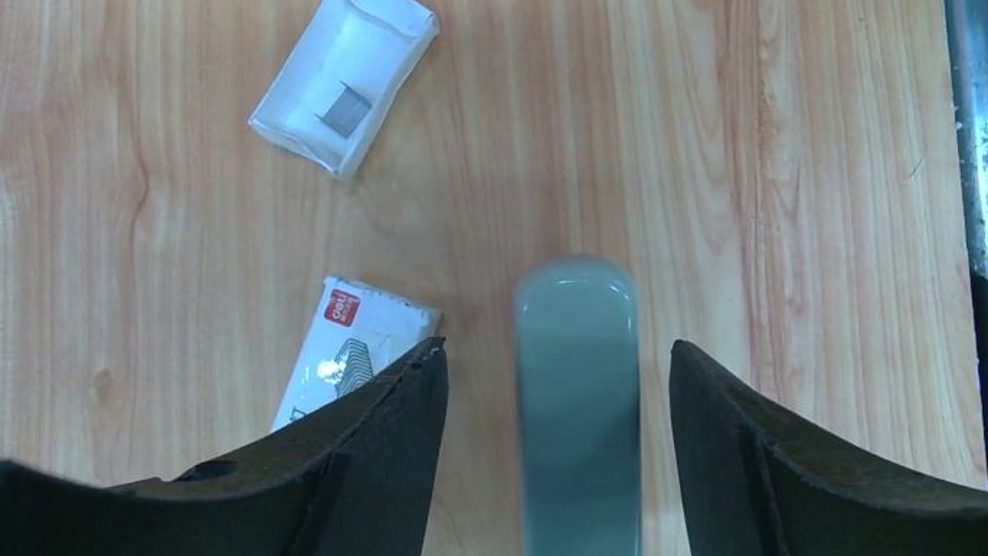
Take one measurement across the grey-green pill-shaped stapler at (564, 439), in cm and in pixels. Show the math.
Real span ~ 2.6 cm
Edges: (520, 440), (639, 438)
Span in pixels = sqrt((639 - 520)**2 + (440 - 438)**2) = 119 px
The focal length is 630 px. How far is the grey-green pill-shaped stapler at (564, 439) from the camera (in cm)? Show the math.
Depth = focal length * real span / span in pixels = 630 * 2.6 / 119 = 13.8 cm
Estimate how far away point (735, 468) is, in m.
0.094
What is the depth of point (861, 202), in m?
0.187
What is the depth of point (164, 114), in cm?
18.8
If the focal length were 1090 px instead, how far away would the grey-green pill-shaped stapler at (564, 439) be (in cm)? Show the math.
Depth = focal length * real span / span in pixels = 1090 * 2.6 / 119 = 23.8 cm
